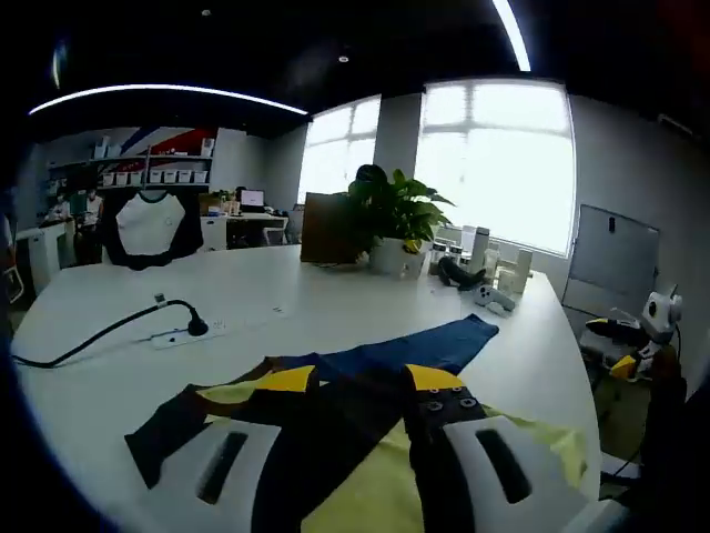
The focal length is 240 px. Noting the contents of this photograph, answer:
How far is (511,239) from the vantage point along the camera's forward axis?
1910mm

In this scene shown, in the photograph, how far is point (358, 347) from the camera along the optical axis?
1.157 feet

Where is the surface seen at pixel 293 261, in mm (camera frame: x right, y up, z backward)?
(-253, 7, -821)

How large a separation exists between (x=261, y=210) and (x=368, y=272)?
2.787 meters

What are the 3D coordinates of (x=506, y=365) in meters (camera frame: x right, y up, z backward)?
(0.250, -0.179, -0.321)

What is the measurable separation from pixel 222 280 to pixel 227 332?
272mm

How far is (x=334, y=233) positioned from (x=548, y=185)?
2.036 metres

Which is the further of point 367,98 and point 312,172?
point 312,172

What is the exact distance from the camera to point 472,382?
11.17 inches

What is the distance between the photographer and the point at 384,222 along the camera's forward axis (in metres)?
0.767

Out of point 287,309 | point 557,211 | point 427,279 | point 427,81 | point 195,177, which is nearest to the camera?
point 287,309

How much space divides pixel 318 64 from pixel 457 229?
8.721ft

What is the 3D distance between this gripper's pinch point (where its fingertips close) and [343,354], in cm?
22.4

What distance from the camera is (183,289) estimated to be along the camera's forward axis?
0.438 meters

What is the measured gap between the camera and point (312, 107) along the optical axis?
11.200ft

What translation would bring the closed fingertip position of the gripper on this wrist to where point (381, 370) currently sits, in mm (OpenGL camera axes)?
(28, -98, -175)

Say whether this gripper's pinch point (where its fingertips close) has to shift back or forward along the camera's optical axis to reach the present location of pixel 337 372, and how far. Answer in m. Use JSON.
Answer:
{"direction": "forward", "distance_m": 0.161}

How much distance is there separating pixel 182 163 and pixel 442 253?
4953 millimetres

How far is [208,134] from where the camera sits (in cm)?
357.0

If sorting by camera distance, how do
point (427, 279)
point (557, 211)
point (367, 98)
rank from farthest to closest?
point (367, 98) > point (557, 211) > point (427, 279)

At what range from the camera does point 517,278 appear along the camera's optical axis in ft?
2.567

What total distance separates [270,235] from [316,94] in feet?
7.911

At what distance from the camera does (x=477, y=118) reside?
75.10 inches

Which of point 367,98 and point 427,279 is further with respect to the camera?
point 367,98

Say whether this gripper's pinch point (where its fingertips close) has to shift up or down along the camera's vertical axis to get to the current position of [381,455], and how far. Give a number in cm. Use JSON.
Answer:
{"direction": "down", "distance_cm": 13.1}

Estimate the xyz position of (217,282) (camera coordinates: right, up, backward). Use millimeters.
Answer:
(-377, -50, -521)

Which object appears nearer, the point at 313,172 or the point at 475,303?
the point at 475,303
